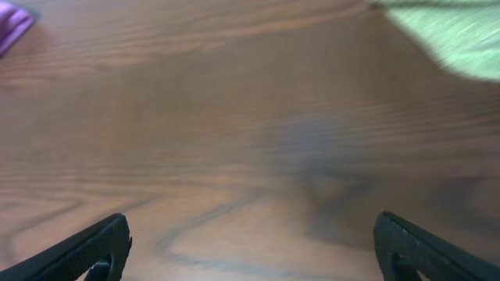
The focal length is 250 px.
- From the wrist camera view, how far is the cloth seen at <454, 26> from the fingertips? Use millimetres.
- 236 mm
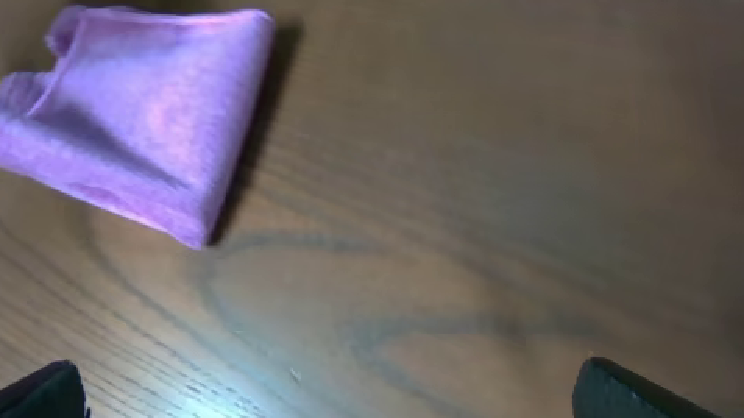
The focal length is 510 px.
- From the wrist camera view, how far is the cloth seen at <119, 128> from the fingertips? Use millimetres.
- 240 mm
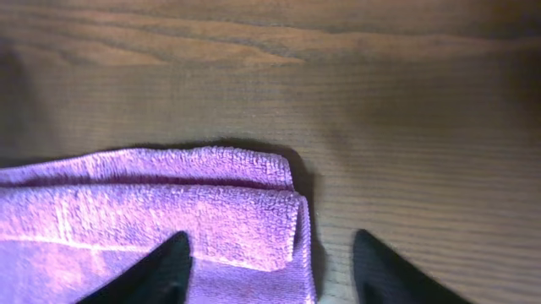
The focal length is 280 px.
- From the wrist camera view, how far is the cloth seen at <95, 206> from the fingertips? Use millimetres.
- 169 mm
